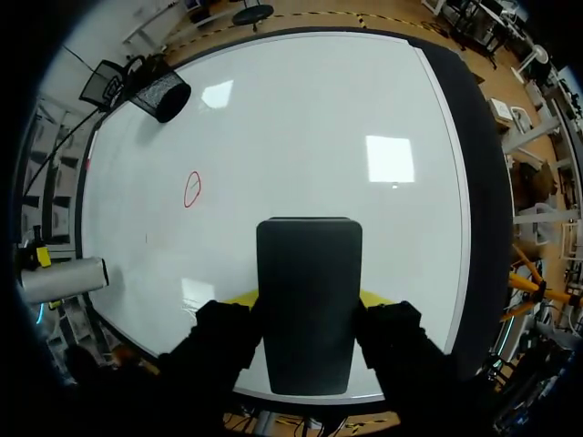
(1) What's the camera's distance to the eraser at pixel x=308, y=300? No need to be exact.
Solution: 8 centimeters
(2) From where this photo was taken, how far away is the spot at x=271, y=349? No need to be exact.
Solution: 8 centimeters
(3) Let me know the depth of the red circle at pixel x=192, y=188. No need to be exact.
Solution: 21 centimeters
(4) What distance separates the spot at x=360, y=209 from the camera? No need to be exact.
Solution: 19 centimeters
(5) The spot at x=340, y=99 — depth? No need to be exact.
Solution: 20 centimeters
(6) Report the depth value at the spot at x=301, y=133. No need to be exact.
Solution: 20 centimeters
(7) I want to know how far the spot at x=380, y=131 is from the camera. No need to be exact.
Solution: 19 centimeters
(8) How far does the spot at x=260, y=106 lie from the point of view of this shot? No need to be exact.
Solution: 21 centimeters
